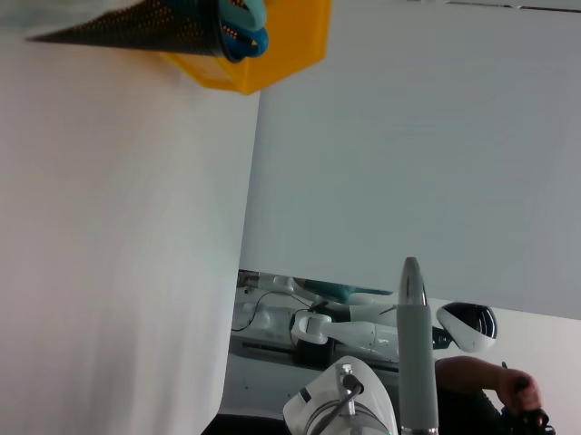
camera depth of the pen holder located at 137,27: 24.0 centimetres
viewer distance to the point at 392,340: 183.4 centimetres
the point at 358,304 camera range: 213.8 centimetres
